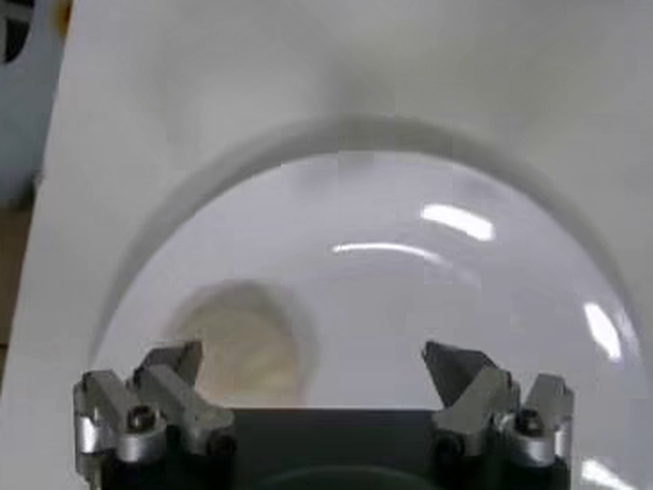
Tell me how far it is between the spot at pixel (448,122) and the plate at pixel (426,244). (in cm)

7.7 cm

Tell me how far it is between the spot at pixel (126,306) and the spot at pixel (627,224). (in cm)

30.5 cm

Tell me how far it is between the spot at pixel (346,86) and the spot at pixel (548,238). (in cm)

14.8 cm

